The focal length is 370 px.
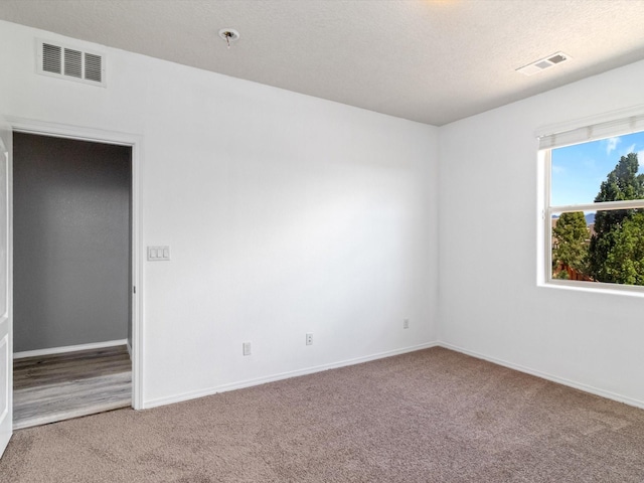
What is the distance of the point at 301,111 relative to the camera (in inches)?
141

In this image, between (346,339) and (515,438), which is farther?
(346,339)

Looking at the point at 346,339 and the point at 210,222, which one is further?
the point at 346,339

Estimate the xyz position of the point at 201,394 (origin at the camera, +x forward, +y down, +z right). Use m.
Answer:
(3.06, 1.27, -0.99)

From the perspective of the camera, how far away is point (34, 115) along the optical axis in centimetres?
252

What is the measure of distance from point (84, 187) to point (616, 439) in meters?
5.59

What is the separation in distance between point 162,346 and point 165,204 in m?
1.12

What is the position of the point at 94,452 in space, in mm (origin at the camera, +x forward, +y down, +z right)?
(2250, 1280, -1384)

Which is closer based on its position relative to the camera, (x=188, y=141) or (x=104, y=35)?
(x=104, y=35)

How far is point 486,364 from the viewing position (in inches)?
153

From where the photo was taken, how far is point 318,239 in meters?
3.71

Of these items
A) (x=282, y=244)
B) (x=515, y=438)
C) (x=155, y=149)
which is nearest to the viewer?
(x=515, y=438)

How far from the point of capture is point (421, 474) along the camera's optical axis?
2.06m

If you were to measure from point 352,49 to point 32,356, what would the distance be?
462cm

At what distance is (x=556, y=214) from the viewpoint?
11.9ft

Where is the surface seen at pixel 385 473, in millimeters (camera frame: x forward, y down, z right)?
(2062, 1291, 356)

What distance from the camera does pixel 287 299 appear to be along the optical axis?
352 centimetres

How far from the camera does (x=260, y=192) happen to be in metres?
3.37

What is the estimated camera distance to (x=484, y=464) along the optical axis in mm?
2158

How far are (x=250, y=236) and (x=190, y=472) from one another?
6.00ft

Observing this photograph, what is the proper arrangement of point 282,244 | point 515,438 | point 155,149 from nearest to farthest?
point 515,438
point 155,149
point 282,244

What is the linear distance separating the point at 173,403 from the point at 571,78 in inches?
169

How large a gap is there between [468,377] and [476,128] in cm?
268
